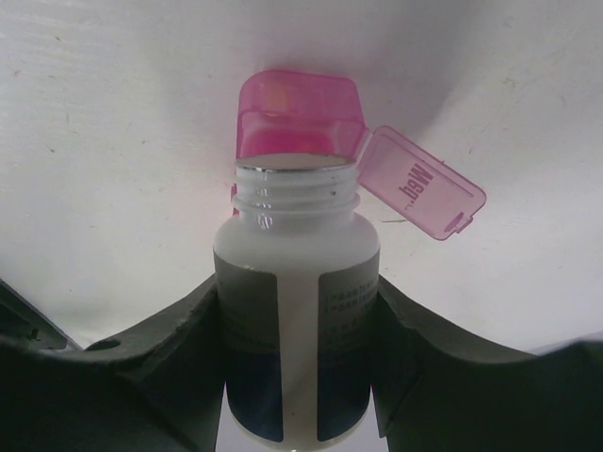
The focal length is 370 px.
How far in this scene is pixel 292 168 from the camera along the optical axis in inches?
3.49

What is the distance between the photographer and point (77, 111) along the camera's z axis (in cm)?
12.6

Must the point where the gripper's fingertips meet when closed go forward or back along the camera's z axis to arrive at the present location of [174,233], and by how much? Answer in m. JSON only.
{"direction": "forward", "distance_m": 0.056}

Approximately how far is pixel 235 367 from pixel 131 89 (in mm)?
95

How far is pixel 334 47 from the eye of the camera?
0.110 meters

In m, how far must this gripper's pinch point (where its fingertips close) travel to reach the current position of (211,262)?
0.110

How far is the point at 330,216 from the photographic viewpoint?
0.094m

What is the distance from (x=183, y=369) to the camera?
0.073 m

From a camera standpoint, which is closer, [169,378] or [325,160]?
[169,378]

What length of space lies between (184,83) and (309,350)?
9.2cm

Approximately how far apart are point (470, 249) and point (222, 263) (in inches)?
7.87

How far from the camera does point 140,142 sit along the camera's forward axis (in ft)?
0.463

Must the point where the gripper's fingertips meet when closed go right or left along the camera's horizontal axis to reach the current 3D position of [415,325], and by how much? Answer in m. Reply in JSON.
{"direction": "right", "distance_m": 0.028}

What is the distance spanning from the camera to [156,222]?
0.194 meters

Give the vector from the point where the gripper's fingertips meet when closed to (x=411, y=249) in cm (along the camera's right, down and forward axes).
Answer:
(7.3, -0.4, 9.2)

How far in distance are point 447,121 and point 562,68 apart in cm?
3.9

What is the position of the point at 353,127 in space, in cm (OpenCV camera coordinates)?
(1.5, -2.9, 10.5)

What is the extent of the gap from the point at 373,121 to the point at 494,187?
85 mm

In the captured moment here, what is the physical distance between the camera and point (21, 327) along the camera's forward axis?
1.059 ft

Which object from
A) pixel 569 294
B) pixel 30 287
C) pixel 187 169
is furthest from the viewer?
pixel 569 294

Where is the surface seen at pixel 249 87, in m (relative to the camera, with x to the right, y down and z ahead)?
(-0.017, -0.044, 0.113)

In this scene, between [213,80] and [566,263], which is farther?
[566,263]

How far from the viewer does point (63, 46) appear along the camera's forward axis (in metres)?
0.105

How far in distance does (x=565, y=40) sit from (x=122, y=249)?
22.8cm

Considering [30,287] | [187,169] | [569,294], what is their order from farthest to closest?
[569,294] → [30,287] → [187,169]

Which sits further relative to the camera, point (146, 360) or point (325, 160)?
point (325, 160)

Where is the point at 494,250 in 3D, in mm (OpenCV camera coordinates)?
(131, 15, 250)
